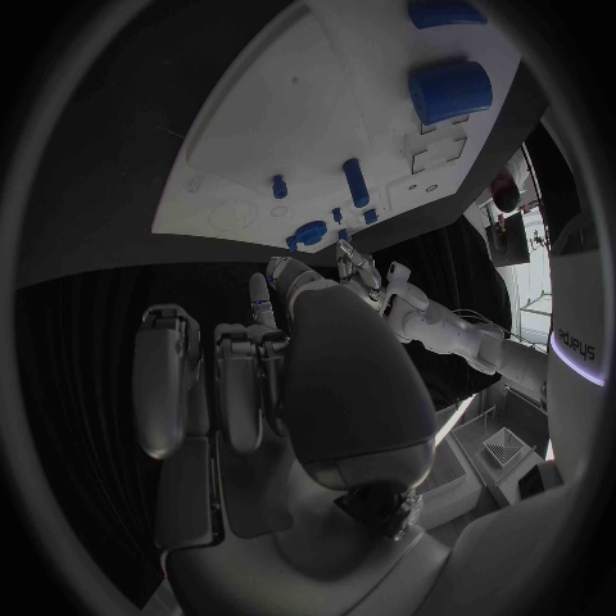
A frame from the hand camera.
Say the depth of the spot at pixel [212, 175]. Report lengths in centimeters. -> 12.5
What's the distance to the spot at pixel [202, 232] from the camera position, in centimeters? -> 20.5
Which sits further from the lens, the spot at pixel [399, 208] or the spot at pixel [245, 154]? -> spot at pixel [399, 208]
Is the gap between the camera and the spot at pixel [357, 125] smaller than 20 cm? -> Yes
